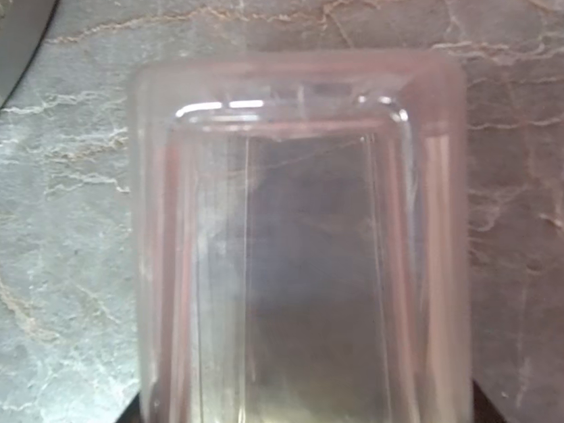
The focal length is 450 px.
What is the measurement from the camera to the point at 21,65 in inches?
5.35

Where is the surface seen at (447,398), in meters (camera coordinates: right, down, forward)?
(0.035, 0.035, 0.100)

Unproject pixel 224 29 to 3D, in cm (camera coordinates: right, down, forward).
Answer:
(-1.7, -5.1, 13.0)

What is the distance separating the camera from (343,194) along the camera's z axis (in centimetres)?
12.7

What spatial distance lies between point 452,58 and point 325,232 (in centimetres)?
5.8

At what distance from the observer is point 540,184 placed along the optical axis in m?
0.120

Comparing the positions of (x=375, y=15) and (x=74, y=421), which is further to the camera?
(x=74, y=421)

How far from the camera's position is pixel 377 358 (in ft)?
0.422

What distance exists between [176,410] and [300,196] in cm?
6.5

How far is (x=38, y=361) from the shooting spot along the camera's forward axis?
14.4cm

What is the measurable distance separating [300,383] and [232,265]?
0.115ft

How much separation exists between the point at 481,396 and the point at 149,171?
9.9cm

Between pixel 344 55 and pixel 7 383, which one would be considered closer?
pixel 344 55

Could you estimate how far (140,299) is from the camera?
0.138m

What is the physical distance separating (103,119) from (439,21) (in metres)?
0.102

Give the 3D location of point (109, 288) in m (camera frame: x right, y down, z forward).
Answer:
(-0.050, 0.019, 0.139)

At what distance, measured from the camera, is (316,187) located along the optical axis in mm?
128

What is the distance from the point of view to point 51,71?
13.8 cm

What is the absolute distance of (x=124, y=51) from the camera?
134 millimetres

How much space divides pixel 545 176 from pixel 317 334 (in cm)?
7.4

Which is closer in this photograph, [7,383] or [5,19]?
[5,19]
